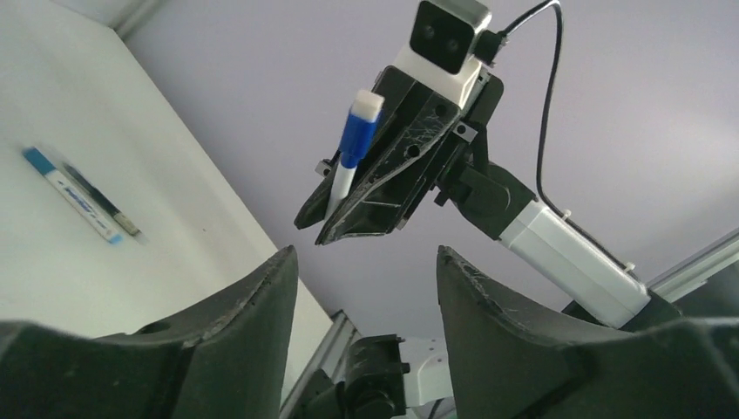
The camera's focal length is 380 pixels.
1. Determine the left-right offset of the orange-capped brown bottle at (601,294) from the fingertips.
The camera can't see the orange-capped brown bottle from here.
